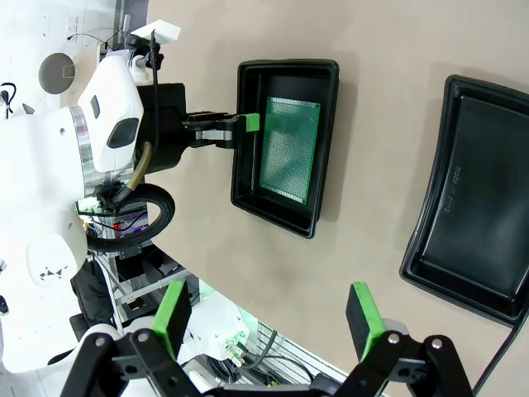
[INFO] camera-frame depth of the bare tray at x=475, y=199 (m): 0.219
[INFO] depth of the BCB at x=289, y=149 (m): 0.353
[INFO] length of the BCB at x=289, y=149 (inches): 4.7
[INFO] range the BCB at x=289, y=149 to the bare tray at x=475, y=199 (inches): 8.6
